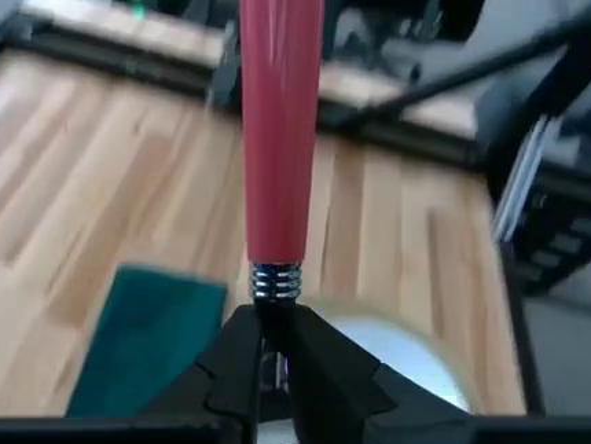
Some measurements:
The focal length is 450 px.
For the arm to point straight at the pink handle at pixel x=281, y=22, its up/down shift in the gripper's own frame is 6.7 cm up.
